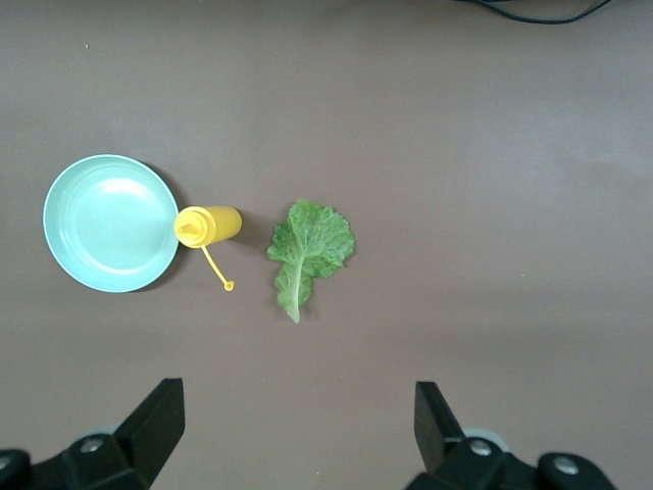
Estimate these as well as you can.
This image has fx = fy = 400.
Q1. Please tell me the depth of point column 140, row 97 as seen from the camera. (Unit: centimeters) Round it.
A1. roughly 57 centimeters

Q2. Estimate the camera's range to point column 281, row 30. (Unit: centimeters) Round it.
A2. roughly 55 centimeters

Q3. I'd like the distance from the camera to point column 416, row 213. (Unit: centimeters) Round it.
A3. roughly 58 centimeters

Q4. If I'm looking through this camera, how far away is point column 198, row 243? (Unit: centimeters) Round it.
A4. roughly 44 centimeters

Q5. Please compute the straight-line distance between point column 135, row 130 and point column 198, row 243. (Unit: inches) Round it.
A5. roughly 10 inches

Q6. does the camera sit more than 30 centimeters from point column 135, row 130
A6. yep

